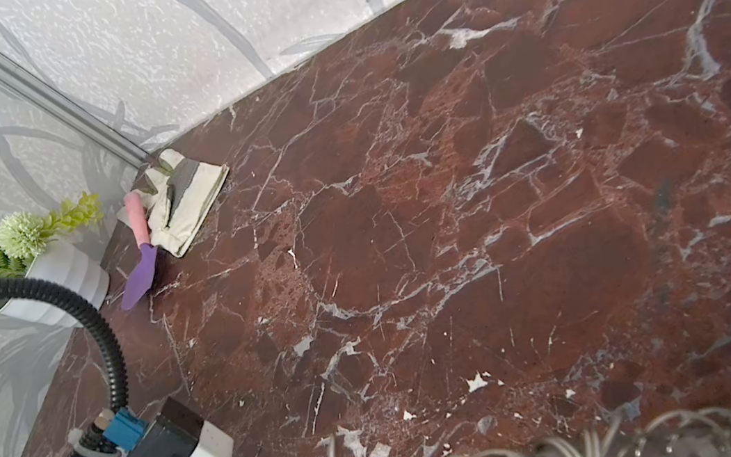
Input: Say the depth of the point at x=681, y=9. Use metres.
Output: 0.321 metres
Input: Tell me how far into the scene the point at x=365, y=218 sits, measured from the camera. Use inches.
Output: 16.3 inches
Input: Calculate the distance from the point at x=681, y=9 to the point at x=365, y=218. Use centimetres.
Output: 25.3 centimetres
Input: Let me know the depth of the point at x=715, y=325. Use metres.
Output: 0.234 metres
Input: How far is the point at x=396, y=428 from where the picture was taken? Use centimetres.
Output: 30.5 centimetres
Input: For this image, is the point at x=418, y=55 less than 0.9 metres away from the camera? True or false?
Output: true
